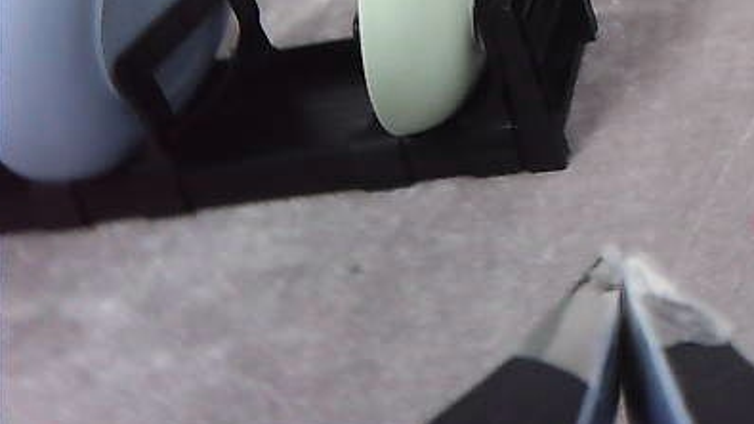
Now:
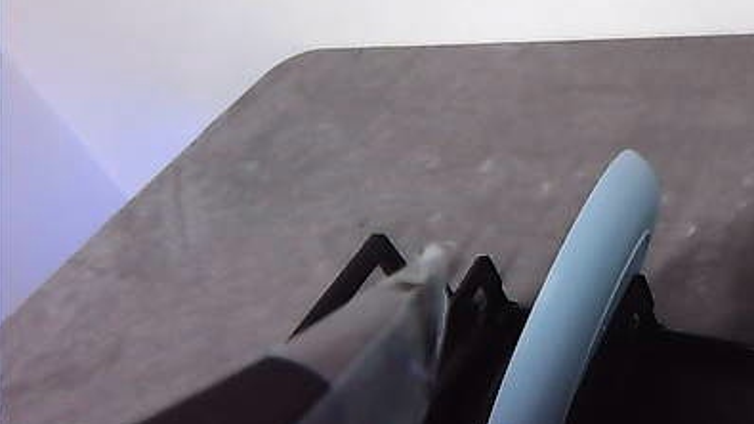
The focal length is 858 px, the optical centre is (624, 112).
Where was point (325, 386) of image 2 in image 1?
on the gripper
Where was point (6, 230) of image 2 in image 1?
out of view
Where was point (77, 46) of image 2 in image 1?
out of view
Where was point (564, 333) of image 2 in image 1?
out of view
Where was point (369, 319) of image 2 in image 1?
on the gripper
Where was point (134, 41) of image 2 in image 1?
out of view
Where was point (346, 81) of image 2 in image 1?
out of view
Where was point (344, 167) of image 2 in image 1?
out of view
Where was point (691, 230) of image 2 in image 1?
out of view
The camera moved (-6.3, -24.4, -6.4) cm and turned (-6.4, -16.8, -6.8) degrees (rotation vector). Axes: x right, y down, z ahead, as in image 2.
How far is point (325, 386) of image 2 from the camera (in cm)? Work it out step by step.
Same point in image 1: it moves with the camera, so can't triangulate
Depth ~ 9.1 cm
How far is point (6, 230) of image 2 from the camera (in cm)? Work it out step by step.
Same point in image 1: out of view, so can't triangulate
Depth ~ 124.0 cm
